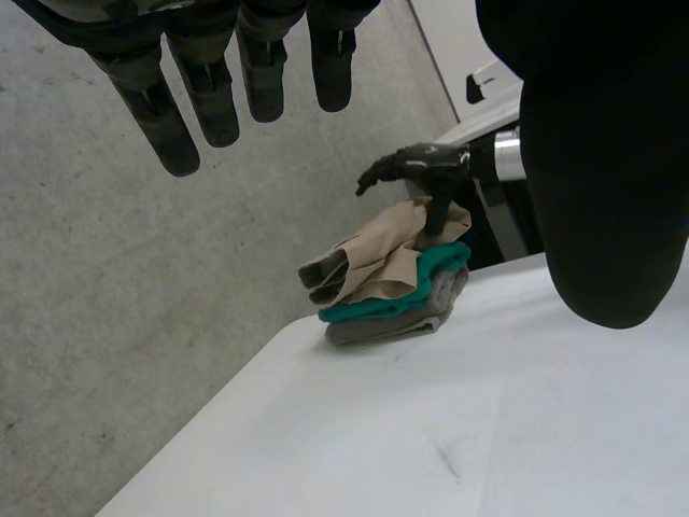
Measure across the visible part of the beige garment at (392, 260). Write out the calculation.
Actual span ~ 10.8 cm
Edges: (367, 223), (413, 291)
Apparent span = sqrt((413 - 367)**2 + (291 - 223)**2) = 82 px
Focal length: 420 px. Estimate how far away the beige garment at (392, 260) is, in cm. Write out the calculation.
Depth = focal length * actual span / apparent span = 420 * 10.8 / 82 = 55.3 cm
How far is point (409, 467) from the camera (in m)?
0.379
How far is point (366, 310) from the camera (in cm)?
62.3
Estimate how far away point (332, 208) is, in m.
1.258
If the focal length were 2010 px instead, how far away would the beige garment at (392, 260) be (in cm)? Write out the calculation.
Depth = focal length * actual span / apparent span = 2010 * 10.8 / 82 = 264.7 cm
